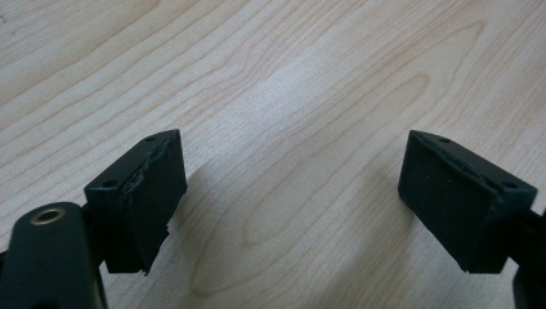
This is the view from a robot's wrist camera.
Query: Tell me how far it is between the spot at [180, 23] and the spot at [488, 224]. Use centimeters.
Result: Approximately 14.3 centimeters.
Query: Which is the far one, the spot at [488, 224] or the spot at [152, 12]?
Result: The spot at [152, 12].
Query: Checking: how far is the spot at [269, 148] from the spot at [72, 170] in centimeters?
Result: Approximately 7.6 centimeters.
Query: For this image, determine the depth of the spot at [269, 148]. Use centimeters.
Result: Approximately 11.2 centimeters.
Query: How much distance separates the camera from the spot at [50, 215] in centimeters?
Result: Approximately 6.5 centimeters.
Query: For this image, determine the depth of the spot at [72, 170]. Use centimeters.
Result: Approximately 10.6 centimeters.
